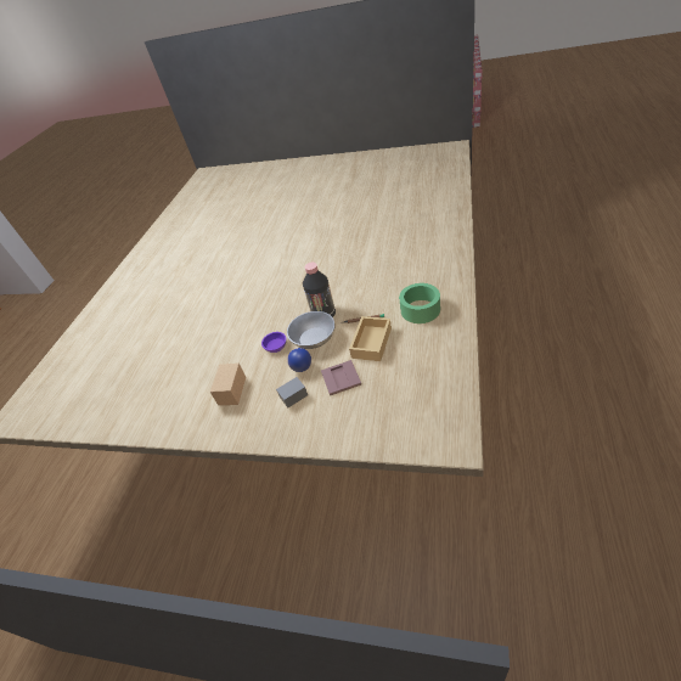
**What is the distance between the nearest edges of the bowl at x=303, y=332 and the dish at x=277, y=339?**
1.2 centimeters

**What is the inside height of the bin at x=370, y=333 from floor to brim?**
2.7 centimeters

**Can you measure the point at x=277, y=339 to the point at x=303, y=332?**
6.8 centimeters

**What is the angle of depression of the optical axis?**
44°

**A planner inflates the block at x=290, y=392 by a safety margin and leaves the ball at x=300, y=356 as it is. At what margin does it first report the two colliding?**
2.4 centimeters

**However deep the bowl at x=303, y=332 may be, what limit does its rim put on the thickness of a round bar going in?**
11.5 centimeters

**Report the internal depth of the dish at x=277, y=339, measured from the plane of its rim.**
1.6 centimeters

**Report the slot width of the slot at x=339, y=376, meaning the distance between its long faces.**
2.9 centimeters

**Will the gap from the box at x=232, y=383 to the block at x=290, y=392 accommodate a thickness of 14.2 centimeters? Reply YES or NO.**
NO

